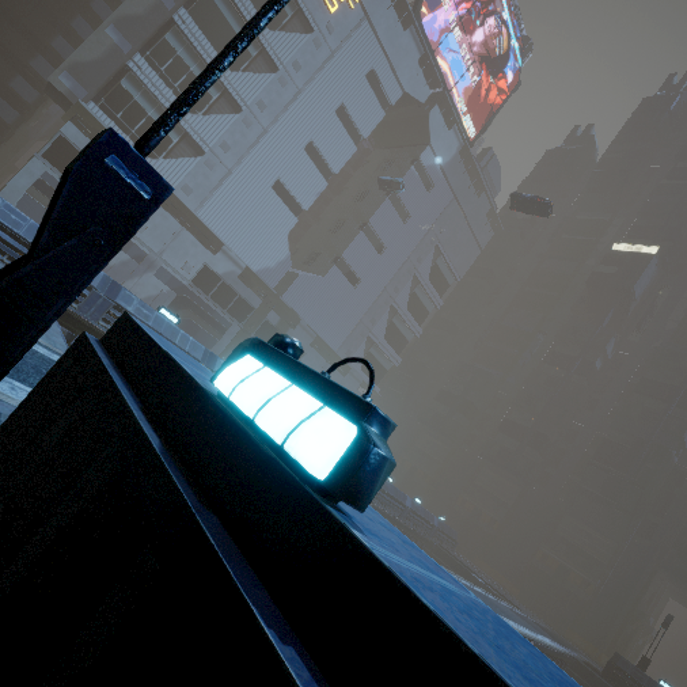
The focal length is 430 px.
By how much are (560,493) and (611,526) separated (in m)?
6.80

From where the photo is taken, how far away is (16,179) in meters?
37.3

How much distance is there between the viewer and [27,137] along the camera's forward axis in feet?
225

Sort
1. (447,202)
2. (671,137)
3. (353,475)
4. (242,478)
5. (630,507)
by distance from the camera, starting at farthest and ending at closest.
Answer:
(671,137) > (447,202) > (630,507) > (242,478) > (353,475)

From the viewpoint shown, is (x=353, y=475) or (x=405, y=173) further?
(x=405, y=173)

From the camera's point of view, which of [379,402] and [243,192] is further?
[379,402]

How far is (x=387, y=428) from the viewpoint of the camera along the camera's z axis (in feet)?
5.94

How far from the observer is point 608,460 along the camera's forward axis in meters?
48.8

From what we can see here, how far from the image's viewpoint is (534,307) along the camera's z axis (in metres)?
70.5

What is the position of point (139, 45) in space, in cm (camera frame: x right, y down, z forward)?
(-1881, -2729, 4261)

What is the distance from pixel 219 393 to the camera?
2.44 m

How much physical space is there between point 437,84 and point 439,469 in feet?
175

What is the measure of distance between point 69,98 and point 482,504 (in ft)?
204

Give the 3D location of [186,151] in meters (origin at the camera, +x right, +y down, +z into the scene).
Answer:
(-15.45, -18.78, 44.79)

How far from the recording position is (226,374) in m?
2.41

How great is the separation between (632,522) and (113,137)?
5814cm

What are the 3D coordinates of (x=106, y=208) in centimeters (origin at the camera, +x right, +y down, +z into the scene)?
(-175, -99, 334)

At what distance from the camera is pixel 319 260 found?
60.6m

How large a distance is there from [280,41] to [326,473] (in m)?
55.4

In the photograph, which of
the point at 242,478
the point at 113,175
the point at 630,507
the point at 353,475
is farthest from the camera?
the point at 630,507

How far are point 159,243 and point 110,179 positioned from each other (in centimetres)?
4554

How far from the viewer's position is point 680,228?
6127cm

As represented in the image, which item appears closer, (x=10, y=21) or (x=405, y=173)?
(x=10, y=21)
